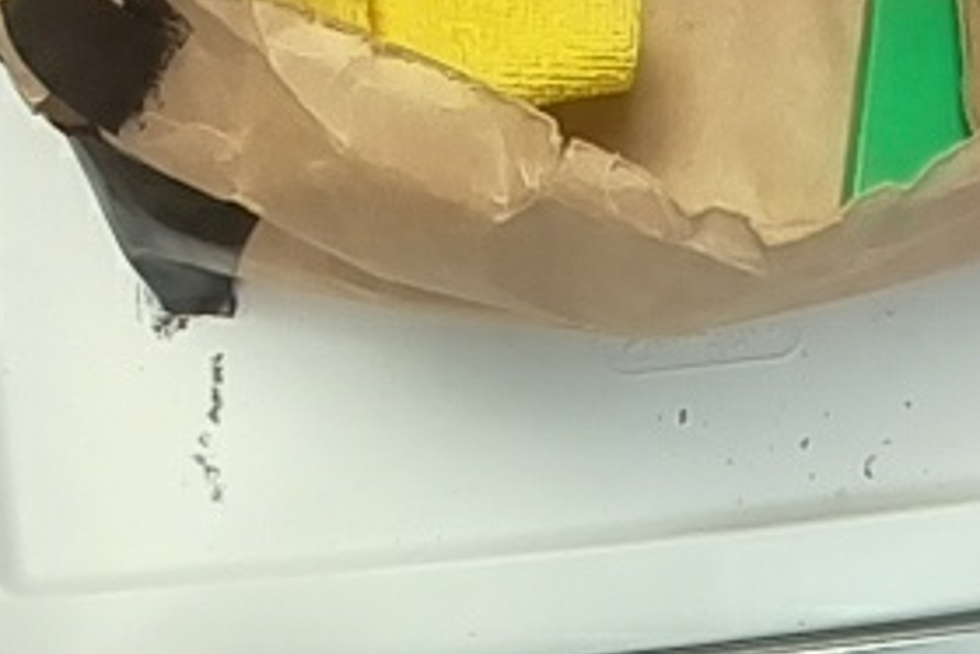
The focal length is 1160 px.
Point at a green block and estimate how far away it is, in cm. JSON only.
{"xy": [911, 124], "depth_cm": 27.3}
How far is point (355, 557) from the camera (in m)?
0.29
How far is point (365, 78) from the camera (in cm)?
16.2
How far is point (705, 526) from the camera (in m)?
0.28
